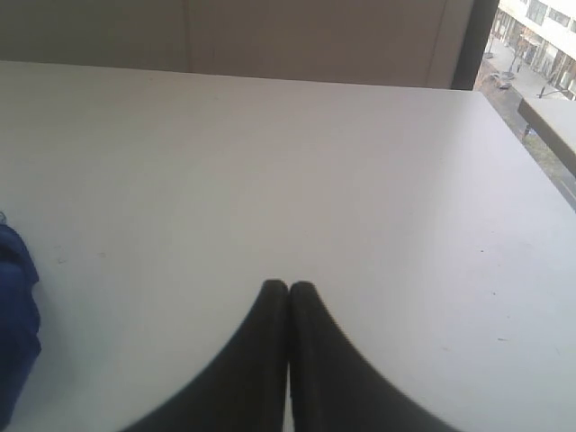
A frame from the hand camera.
Please tell me the depth of the point at 113,251 as seen from the camera.
Answer:
I'd say 368 mm.
Depth of the point at 310,273 from the viewer?
Answer:
About 355 mm from the camera.
Work out how far the point at 425,202 is from the point at 310,273.
Answer:
Estimated: 161 mm.
How far into the scene is the point at 425,202, counting from the camera?
Answer:
The point at 425,202 sits about 446 mm away.
